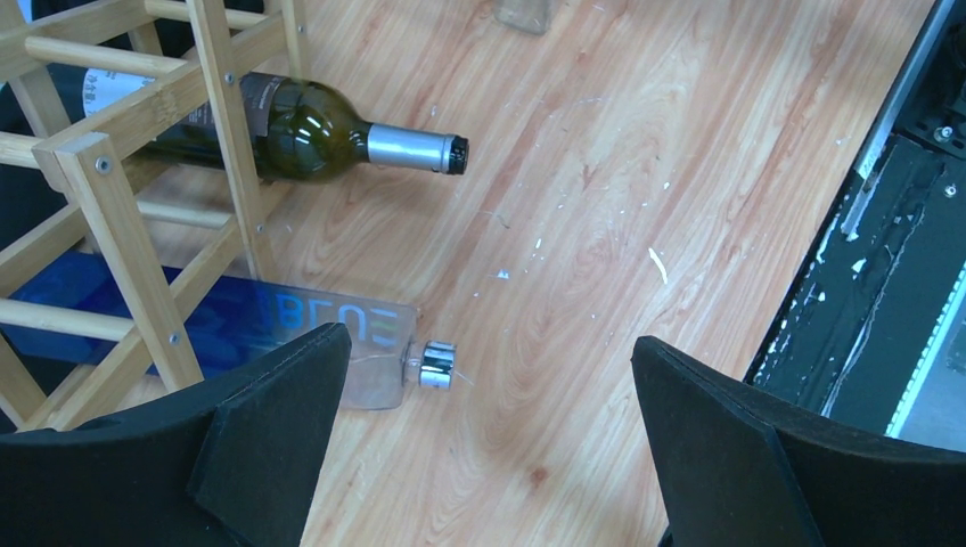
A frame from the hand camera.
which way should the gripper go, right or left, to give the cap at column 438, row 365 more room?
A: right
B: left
A
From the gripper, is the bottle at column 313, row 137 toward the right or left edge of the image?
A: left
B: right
A
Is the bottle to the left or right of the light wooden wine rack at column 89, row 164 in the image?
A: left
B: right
B
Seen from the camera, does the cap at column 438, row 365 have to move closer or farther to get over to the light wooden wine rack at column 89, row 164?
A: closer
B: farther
A
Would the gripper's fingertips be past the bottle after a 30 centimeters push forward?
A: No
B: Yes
B
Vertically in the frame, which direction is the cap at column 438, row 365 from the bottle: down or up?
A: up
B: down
B
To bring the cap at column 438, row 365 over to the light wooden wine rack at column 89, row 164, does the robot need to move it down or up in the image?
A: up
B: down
A
